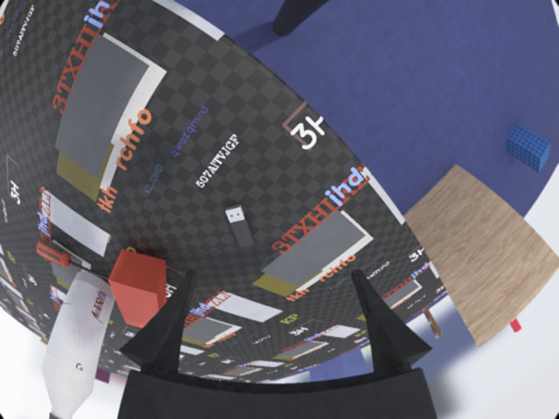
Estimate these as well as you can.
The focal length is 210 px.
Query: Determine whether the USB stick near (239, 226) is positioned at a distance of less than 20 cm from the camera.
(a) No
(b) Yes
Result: b
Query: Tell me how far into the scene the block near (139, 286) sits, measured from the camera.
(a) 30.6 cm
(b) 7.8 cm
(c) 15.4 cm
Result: c
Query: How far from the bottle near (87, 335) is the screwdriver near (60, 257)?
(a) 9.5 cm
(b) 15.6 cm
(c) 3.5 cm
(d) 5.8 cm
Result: a
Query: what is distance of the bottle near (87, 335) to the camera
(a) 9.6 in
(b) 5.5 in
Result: b
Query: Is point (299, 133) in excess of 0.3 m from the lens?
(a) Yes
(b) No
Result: b
